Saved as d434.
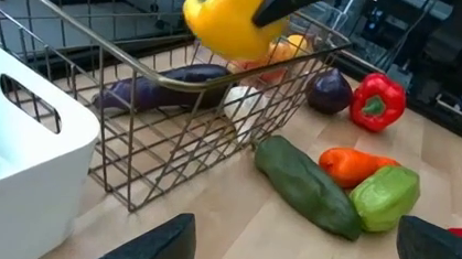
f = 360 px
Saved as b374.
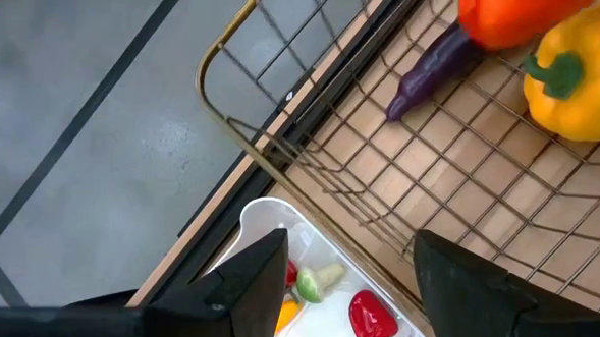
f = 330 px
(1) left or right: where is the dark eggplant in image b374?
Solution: Right
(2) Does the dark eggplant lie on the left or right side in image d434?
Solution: Right
